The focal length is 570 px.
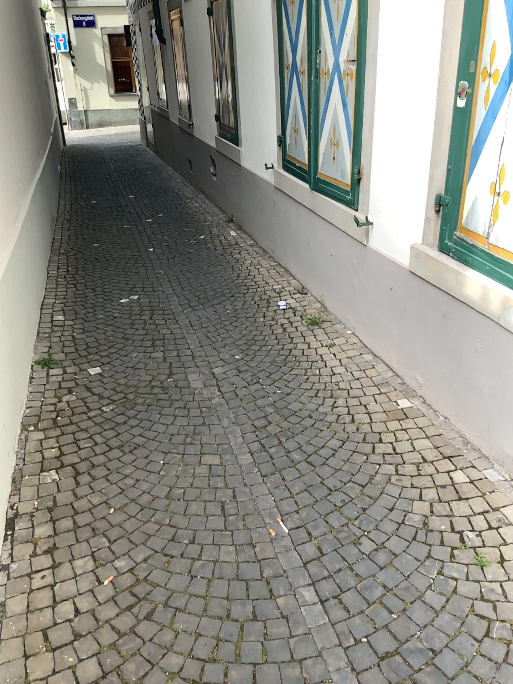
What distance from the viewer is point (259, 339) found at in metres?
3.91

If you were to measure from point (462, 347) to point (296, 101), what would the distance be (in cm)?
244

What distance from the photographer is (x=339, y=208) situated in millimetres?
3760

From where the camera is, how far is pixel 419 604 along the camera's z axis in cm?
194

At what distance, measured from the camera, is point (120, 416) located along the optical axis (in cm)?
305

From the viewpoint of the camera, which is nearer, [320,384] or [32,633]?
[32,633]

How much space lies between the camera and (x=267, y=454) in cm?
276

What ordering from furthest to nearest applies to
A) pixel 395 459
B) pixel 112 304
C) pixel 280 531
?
pixel 112 304
pixel 395 459
pixel 280 531

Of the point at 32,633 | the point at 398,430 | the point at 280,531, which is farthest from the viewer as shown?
the point at 398,430

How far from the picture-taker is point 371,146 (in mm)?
3207

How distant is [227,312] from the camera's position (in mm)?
4359

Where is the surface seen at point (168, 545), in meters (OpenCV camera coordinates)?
(-0.34, 0.82, 2.21)

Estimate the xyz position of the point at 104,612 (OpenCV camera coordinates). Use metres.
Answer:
(-0.51, 0.93, 1.92)

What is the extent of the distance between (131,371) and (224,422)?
823mm

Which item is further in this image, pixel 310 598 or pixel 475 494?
pixel 475 494

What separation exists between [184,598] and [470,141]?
2.09 metres

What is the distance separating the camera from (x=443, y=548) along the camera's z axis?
2145 millimetres

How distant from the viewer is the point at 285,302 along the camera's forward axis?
441 cm

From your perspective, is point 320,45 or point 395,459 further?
point 320,45

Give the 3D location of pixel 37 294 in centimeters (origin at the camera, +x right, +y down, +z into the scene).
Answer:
(-149, -28, 389)

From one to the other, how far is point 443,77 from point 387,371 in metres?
1.60

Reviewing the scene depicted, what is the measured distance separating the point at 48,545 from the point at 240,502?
0.78 m

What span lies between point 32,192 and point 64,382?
2.05m
